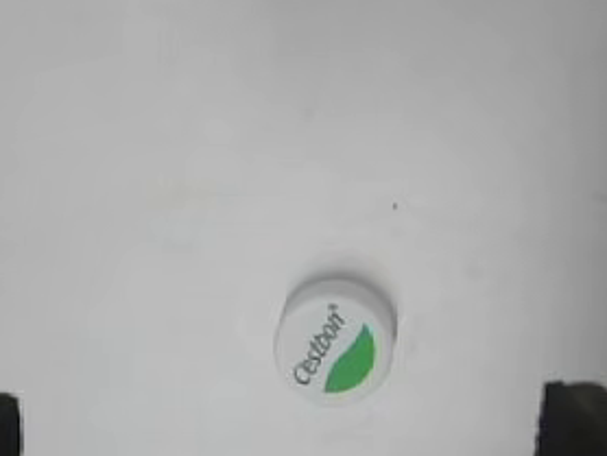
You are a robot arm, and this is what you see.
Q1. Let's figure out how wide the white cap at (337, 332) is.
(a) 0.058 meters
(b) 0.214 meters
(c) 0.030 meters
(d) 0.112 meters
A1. c

